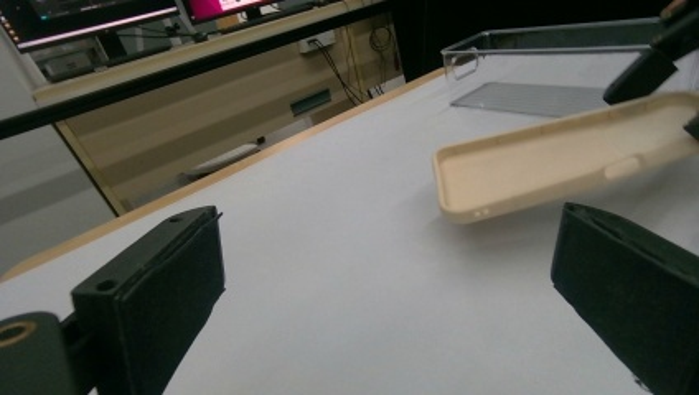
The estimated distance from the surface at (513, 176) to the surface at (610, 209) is seven centimetres.
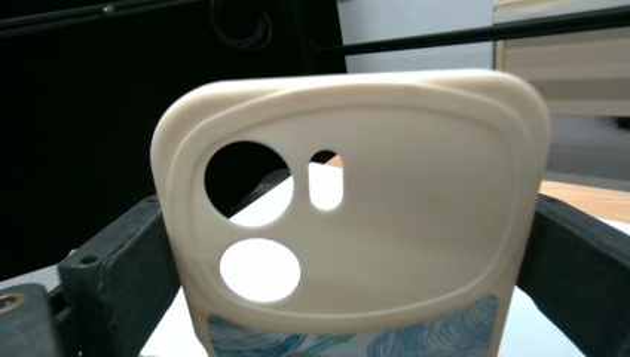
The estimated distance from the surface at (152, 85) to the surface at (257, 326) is one hundred twenty-six centimetres.
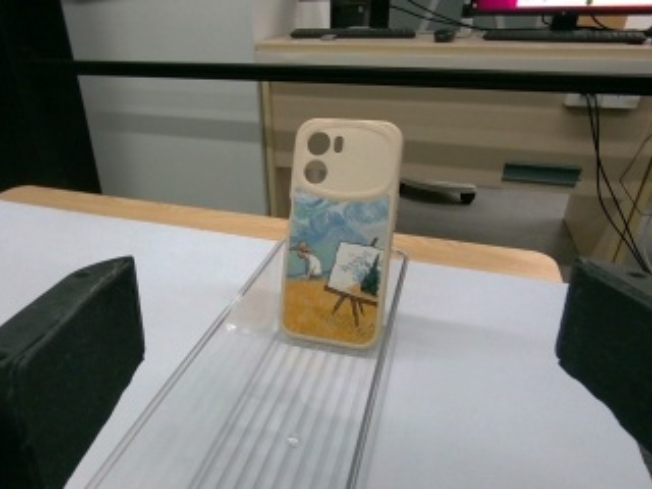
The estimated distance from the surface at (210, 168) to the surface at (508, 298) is one hundred forty-seven centimetres.
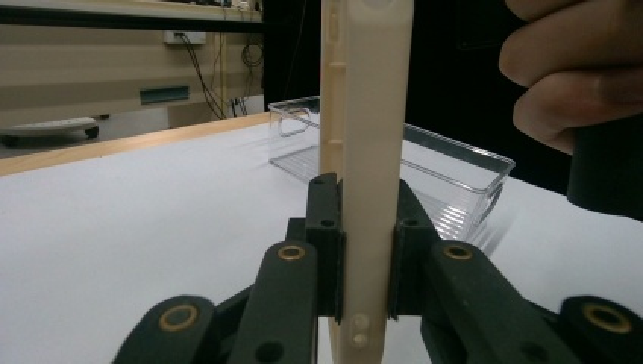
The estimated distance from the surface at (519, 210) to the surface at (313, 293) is forty centimetres.
